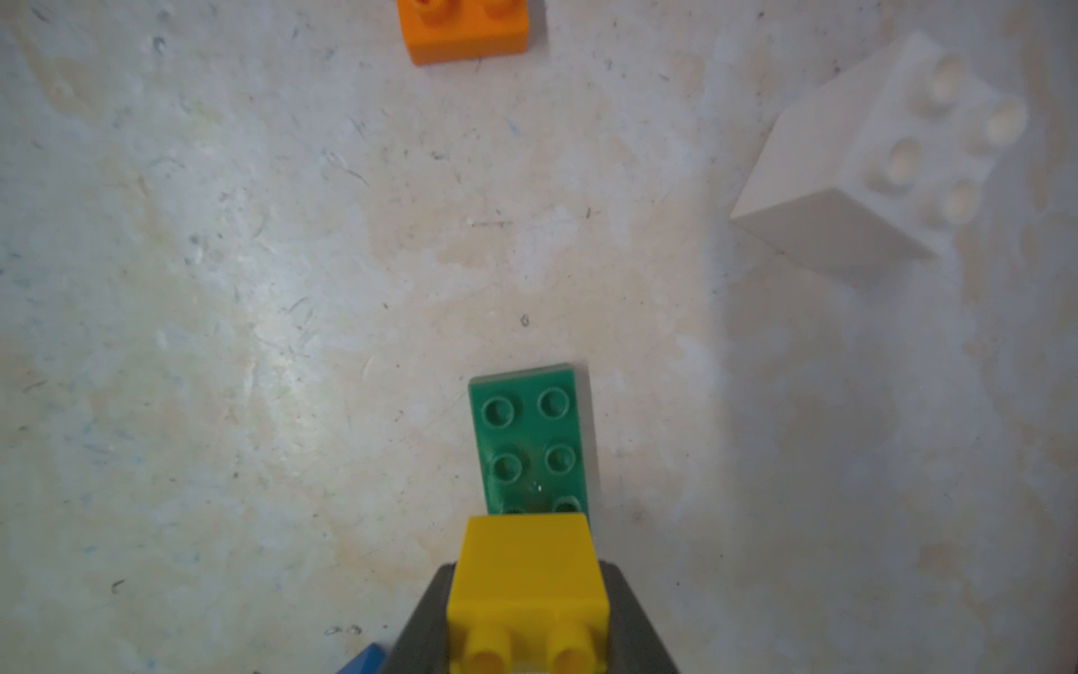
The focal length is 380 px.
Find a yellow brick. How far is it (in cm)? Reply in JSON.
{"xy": [529, 607], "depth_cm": 7.3}
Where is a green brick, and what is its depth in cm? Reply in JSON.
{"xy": [525, 415], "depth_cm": 11.1}
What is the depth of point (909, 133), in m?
0.076
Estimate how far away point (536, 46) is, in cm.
10.4
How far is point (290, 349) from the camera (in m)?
0.113
